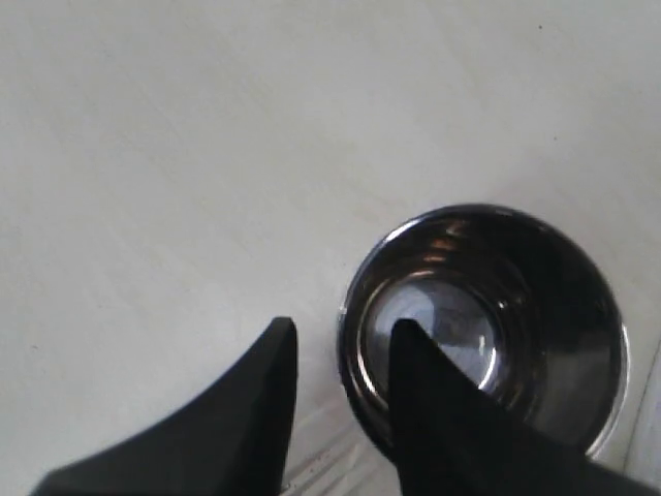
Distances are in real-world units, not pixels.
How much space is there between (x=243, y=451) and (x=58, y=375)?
0.162 m

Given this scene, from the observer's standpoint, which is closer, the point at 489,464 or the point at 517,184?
the point at 489,464

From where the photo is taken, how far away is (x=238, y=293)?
20.4 centimetres

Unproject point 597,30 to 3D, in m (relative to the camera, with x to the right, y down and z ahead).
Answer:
(0.124, -0.092, 0.238)

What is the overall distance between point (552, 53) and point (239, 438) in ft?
0.753

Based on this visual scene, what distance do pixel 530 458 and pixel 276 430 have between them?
0.042 metres

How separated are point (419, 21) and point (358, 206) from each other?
0.094 metres

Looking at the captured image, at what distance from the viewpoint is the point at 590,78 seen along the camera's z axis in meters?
0.232

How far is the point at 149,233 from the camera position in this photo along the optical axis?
0.209 m

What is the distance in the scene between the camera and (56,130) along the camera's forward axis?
0.218 meters

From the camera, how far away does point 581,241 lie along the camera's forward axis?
0.213 meters

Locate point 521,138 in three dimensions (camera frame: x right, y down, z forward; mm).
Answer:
(84, -39, 224)

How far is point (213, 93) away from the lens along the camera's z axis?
22.5cm

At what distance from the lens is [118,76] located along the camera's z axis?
225mm

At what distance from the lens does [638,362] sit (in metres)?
0.202

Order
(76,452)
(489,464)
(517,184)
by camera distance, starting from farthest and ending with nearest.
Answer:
(517,184) → (76,452) → (489,464)

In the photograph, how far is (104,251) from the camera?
0.676 ft

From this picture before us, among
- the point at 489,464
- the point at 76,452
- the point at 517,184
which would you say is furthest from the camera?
the point at 517,184

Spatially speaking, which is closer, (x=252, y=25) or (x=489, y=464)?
(x=489, y=464)

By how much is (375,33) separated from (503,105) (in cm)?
6.7

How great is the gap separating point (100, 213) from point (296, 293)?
87 millimetres

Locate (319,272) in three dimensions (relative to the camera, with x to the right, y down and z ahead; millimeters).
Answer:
(-4, 18, 207)
